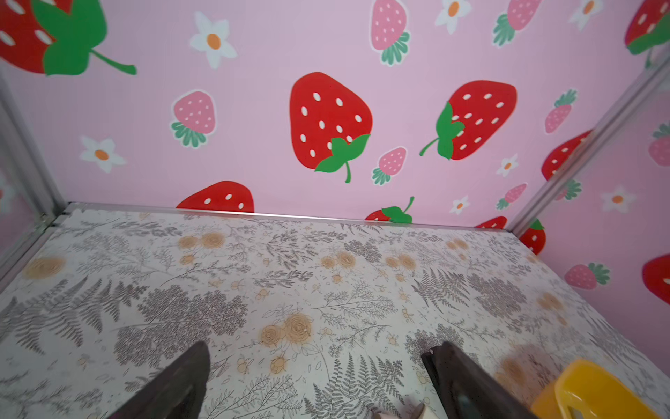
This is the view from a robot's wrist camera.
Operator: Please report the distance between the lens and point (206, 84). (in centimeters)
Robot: approximately 38.2 centimeters
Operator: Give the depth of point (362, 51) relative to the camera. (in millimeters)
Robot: approximately 402 millimeters
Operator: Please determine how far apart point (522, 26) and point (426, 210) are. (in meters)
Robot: approximately 0.393 meters
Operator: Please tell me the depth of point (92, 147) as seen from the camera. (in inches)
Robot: approximately 15.5 inches
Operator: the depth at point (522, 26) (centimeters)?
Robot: approximately 42.8 centimeters
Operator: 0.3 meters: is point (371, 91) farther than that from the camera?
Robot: yes
